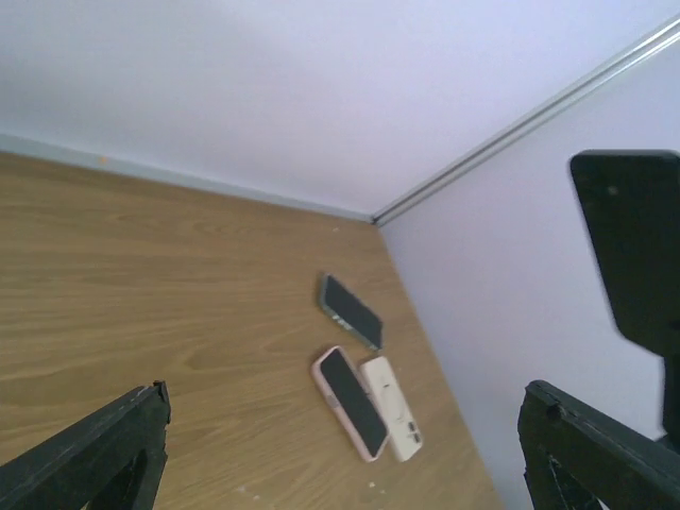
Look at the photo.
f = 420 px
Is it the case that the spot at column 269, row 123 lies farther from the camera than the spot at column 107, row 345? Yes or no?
Yes.
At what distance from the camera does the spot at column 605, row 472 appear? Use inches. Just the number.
2.5
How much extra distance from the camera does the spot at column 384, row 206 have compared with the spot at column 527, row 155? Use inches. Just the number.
5.5
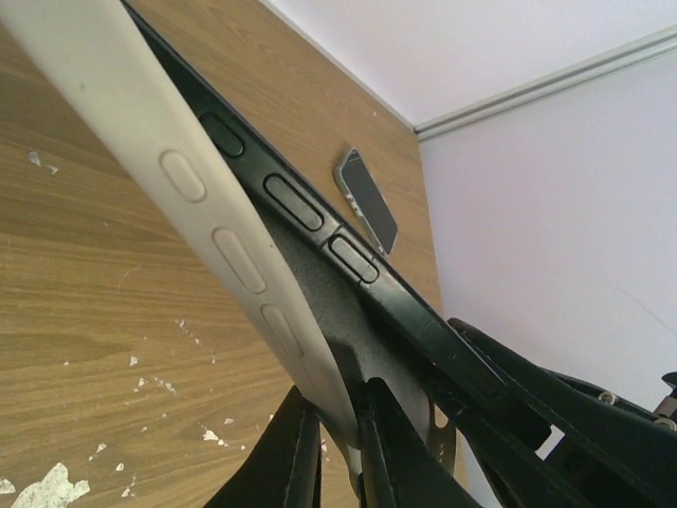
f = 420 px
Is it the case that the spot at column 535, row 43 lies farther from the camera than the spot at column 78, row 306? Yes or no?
Yes.
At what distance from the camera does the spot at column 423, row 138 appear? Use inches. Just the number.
33.8
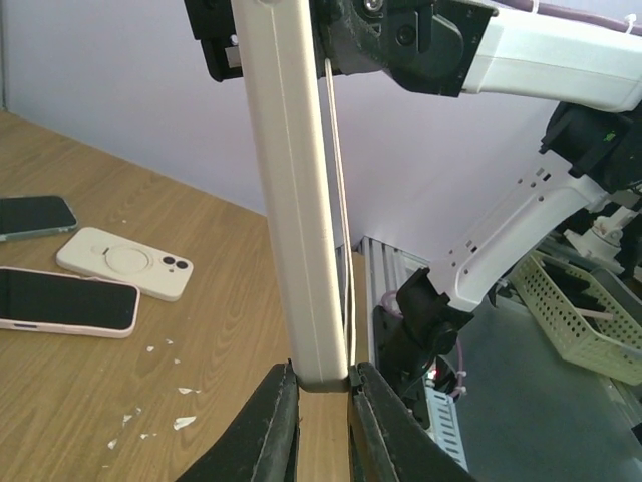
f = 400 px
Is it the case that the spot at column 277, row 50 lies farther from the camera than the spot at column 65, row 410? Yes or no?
No.
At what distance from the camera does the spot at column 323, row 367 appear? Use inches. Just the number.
3.4
